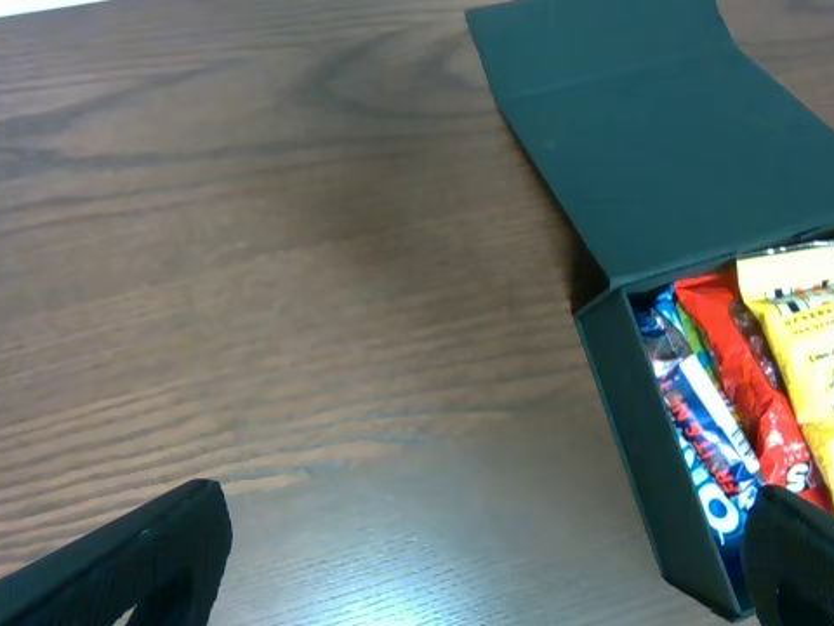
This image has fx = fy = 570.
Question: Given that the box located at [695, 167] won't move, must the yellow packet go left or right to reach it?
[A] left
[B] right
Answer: [A]

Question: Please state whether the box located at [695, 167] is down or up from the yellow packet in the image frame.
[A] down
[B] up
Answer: [B]

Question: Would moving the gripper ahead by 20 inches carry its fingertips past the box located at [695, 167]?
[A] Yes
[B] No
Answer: [A]

